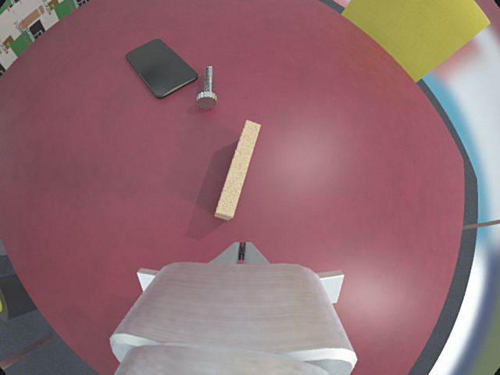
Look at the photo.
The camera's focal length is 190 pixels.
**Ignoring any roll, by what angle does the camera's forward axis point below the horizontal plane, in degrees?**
72°.

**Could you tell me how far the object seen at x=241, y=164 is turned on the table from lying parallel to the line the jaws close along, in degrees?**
74°.

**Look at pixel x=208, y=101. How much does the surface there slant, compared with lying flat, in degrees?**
90°.

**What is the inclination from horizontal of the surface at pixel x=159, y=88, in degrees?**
0°.

